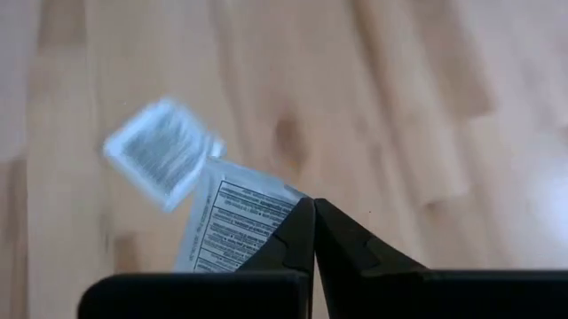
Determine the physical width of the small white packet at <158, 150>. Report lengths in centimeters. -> around 5.6 cm
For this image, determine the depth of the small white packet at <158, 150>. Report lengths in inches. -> around 6.8 in
